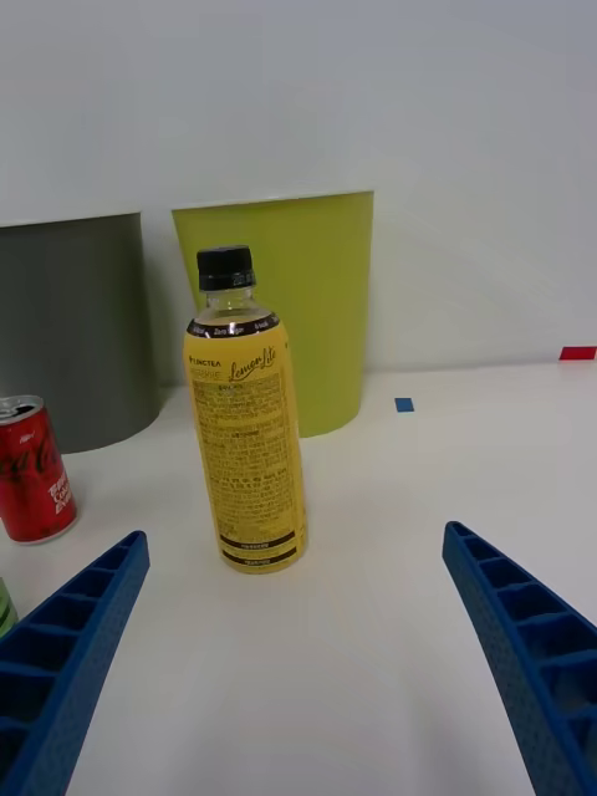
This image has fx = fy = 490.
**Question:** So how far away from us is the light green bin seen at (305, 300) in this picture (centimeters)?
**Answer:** 43.9 cm

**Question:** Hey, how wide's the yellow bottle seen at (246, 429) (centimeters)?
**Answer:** 6.2 cm

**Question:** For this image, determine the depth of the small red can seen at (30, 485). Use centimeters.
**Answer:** 35.4 cm

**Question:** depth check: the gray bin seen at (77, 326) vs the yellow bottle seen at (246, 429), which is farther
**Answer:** The gray bin

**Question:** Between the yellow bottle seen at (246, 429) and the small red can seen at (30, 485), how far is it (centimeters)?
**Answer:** 18.6 cm

